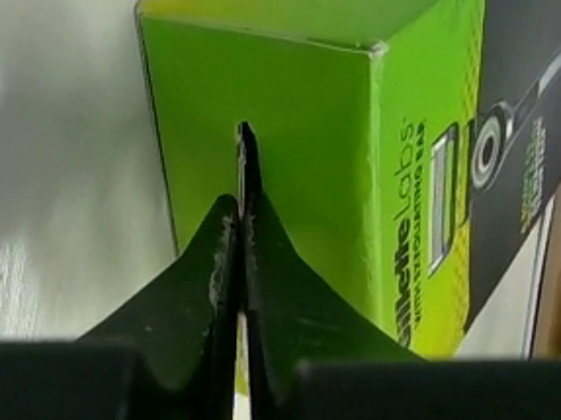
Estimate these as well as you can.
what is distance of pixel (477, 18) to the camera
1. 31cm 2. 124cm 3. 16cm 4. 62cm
3.
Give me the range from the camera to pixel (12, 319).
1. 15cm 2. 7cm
1.
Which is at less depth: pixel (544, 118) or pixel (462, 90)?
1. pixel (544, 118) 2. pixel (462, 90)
2.
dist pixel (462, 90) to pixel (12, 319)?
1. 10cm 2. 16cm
1.
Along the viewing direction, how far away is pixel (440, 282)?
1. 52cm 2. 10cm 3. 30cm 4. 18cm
4.
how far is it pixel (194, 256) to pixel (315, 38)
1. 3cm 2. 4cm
2.
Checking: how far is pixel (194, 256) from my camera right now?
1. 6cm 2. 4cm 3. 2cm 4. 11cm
4.
